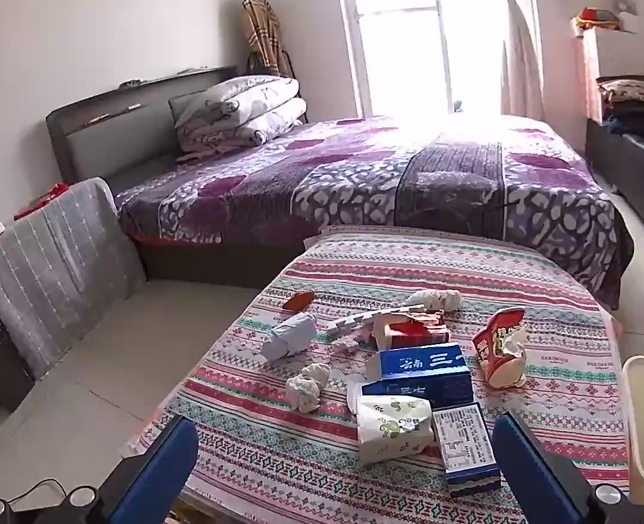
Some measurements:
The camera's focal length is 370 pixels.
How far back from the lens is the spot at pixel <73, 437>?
In camera coordinates, the spot at pixel <73, 437> has a depth of 760 millimetres.
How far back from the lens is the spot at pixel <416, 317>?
In camera coordinates, the spot at pixel <416, 317> has a depth of 474 millimetres.
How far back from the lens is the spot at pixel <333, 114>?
In camera coordinates, the spot at pixel <333, 114> has a depth of 2936 millimetres.
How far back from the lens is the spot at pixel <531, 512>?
In camera coordinates, the spot at pixel <531, 512> has a depth of 67 millimetres.
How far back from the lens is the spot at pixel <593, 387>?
In camera coordinates, the spot at pixel <593, 387> has a depth of 354 millimetres.
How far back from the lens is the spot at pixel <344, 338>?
In camera coordinates, the spot at pixel <344, 338> has a depth of 516 millimetres.
